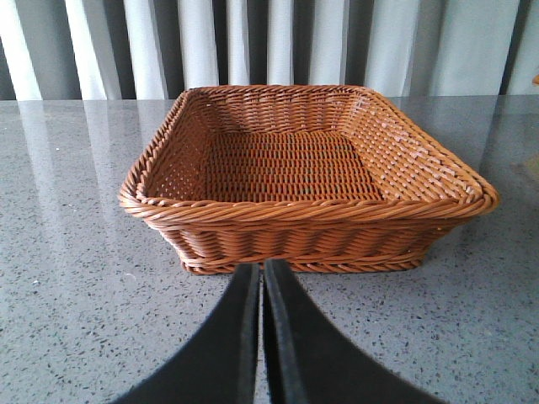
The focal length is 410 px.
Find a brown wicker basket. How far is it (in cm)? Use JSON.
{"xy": [307, 211], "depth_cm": 24.4}
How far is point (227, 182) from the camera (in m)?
0.416
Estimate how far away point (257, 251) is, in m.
0.279
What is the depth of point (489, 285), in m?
0.286
